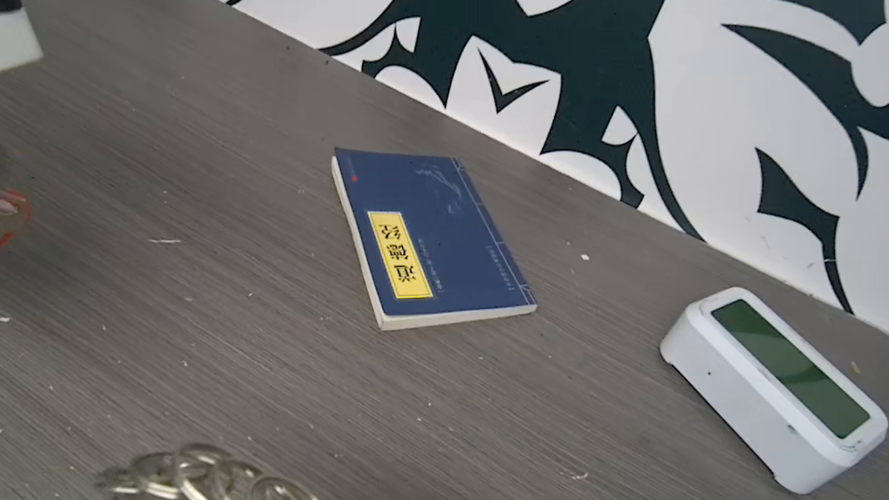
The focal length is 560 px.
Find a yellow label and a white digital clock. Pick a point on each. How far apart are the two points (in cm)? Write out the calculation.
Yellow label: pixel (407, 279), depth: about 42.7 cm
White digital clock: pixel (812, 424), depth: about 35.8 cm
Difference across the image: about 27.6 cm
Depth difference = 42.7 - 35.8 = 6.9 cm
Straight-line distance = sqrt(difference across the image^2 + depth difference^2) = sqrt(27.6^2 + 6.9^2) = 28.4 cm
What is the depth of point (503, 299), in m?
0.44
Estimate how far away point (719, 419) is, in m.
0.41
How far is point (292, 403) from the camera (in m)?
0.36
